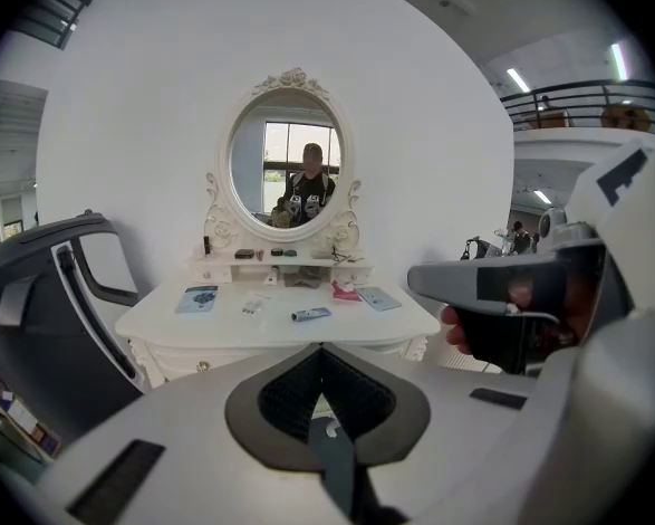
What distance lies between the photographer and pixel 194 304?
42.9 cm

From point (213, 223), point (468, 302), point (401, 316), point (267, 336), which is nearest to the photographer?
point (468, 302)

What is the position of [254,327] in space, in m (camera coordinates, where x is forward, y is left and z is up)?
(0.394, 0.185, -0.168)

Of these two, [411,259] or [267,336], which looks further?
[411,259]

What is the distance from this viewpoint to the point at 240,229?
2.085 feet

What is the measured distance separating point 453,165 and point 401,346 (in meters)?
0.966

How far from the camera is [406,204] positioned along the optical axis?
752mm

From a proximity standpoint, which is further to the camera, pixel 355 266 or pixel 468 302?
pixel 355 266

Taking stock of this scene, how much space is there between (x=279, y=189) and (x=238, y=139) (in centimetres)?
27.2

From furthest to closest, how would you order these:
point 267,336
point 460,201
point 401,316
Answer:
1. point 460,201
2. point 401,316
3. point 267,336

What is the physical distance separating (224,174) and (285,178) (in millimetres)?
241

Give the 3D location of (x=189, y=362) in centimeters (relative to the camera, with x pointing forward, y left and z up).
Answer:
(32.5, 36.3, -26.4)

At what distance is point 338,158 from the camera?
64.5 cm

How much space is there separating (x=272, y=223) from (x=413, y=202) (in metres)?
0.667

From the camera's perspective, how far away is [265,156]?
59.1 cm

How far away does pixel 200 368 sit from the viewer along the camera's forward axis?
334mm

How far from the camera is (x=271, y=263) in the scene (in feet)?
1.967

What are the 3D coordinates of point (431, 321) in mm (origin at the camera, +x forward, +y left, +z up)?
(486, -338, -189)

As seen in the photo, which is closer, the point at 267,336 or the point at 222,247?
the point at 267,336

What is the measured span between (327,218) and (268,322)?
18.34 inches

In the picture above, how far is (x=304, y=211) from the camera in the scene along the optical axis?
69.0 cm

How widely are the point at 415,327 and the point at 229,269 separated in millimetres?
661

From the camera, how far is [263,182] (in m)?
0.623
